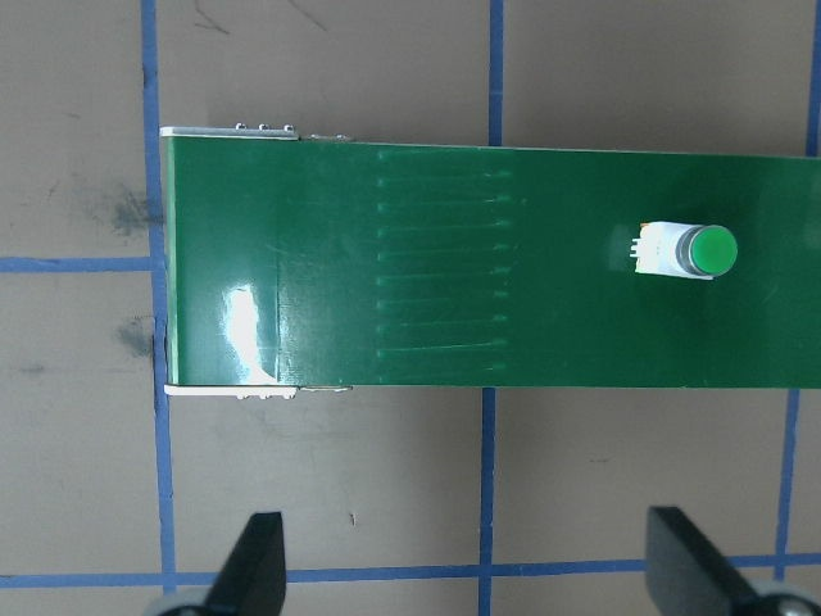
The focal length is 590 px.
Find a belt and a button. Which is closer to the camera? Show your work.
Belt: pixel (386, 257), depth ≈ 36.6 cm
Button: pixel (688, 249), depth ≈ 33.2 cm
Depths: 33.2 < 36.6
Closer: button
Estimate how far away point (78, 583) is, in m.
0.445
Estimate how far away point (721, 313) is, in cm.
38.5
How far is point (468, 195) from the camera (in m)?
0.366
